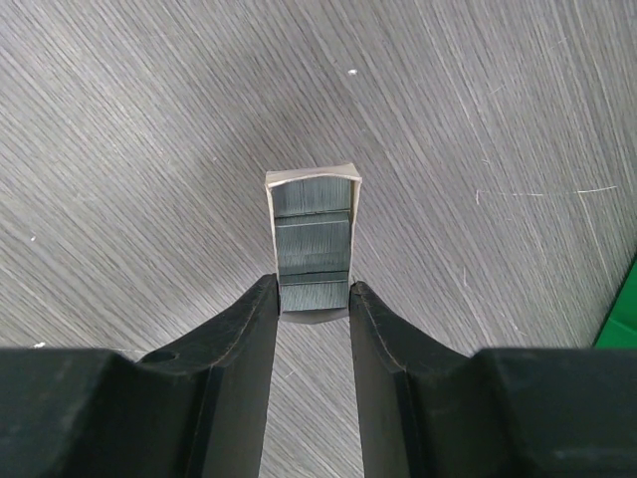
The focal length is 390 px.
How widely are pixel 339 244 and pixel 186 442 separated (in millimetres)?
89

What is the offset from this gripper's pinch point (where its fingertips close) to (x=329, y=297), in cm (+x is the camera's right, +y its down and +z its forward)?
(0.7, 0.4, -0.1)

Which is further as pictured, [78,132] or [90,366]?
[78,132]

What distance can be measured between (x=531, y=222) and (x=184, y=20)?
0.207 metres

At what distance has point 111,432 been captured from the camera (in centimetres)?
3.8

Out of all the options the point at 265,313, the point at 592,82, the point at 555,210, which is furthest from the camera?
the point at 555,210

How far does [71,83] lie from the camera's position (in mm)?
150

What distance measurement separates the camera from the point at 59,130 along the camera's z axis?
0.155m

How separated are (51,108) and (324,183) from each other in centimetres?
11.6

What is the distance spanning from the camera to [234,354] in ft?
0.250

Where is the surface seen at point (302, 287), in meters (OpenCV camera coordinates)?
(-0.007, 0.018, 0.147)

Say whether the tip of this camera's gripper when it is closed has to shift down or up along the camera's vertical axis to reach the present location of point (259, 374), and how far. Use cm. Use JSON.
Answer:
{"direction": "down", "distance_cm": 1.8}

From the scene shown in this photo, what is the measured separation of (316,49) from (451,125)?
0.077 meters

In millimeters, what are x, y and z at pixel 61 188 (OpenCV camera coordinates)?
(-108, -21, 162)

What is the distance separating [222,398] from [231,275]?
131mm

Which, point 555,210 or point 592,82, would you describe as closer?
point 592,82

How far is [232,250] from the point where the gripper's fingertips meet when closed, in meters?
0.057

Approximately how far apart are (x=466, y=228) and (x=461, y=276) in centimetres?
2.9

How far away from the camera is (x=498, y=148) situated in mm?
205

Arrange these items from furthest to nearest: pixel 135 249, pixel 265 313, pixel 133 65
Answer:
pixel 135 249, pixel 133 65, pixel 265 313

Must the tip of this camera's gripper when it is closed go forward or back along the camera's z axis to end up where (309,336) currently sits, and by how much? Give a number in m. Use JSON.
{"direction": "forward", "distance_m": 0.066}

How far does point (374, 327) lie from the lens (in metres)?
0.094

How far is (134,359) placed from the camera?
0.195 metres

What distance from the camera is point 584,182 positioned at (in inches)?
8.90

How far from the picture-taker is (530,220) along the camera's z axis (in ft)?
0.740

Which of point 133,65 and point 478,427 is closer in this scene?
point 478,427

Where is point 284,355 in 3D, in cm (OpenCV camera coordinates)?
(-2.0, 6.4, 21.5)
